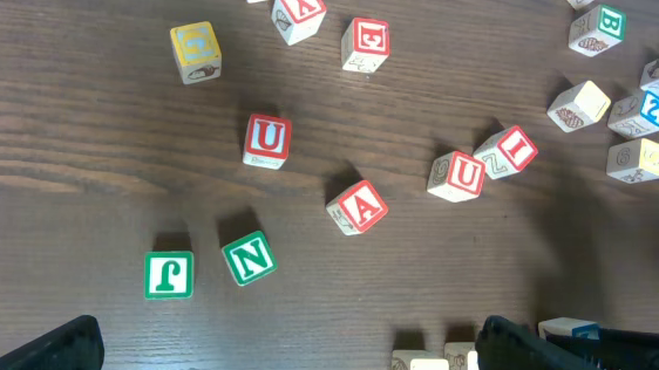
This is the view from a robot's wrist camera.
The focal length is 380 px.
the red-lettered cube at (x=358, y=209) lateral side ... right
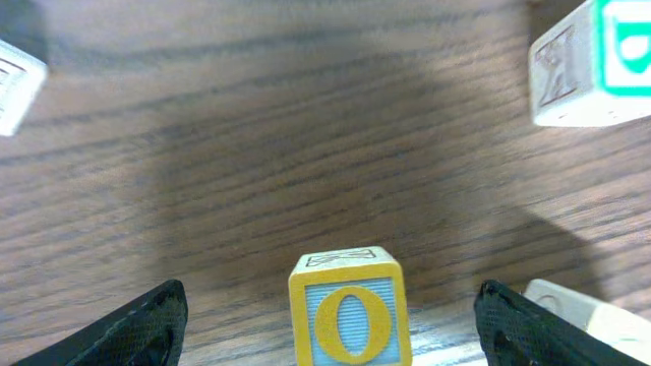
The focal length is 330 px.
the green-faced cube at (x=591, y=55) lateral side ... right
